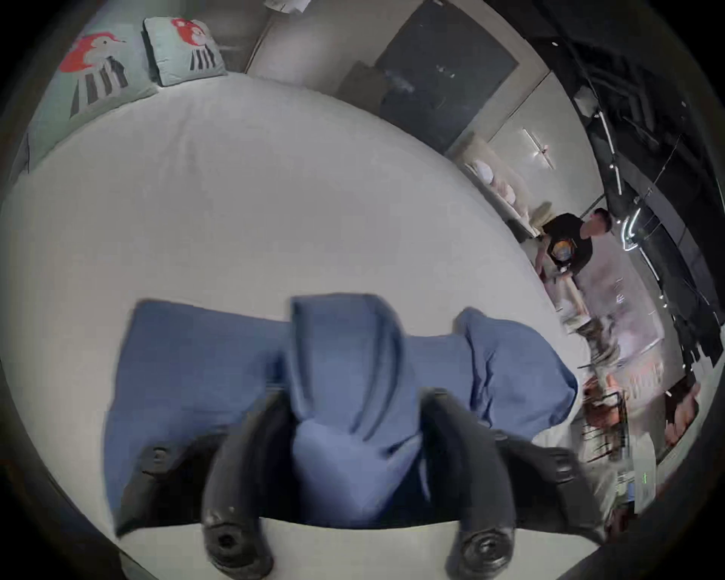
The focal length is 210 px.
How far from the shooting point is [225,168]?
17.6cm

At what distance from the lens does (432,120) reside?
211.8 cm

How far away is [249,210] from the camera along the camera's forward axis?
0.161 m

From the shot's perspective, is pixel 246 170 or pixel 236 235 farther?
pixel 246 170

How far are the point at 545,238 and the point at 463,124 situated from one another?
2.001 m

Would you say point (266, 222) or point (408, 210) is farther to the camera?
point (408, 210)

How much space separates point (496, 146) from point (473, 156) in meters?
0.583

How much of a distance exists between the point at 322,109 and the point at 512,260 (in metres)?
0.740

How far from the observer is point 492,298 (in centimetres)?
29.6

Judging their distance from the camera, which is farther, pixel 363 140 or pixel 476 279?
pixel 363 140

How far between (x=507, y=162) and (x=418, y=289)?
375.6 centimetres

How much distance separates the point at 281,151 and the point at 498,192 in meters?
3.072

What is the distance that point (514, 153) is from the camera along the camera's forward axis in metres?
2.340

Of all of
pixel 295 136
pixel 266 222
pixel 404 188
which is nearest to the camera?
pixel 266 222

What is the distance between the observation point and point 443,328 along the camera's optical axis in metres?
0.199

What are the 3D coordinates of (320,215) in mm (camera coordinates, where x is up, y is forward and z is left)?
(73, 201, 42)

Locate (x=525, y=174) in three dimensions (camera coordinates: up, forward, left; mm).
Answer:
(1958, 2604, -2744)

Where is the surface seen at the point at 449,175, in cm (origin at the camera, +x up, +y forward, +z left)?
(45.5, 73.3, -34.2)

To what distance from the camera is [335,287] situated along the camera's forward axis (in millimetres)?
164

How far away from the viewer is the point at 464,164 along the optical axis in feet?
7.677

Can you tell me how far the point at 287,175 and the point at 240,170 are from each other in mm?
55

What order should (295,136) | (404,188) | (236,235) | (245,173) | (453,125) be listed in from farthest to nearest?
(453,125) > (404,188) > (295,136) > (245,173) > (236,235)

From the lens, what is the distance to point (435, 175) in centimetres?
58.4
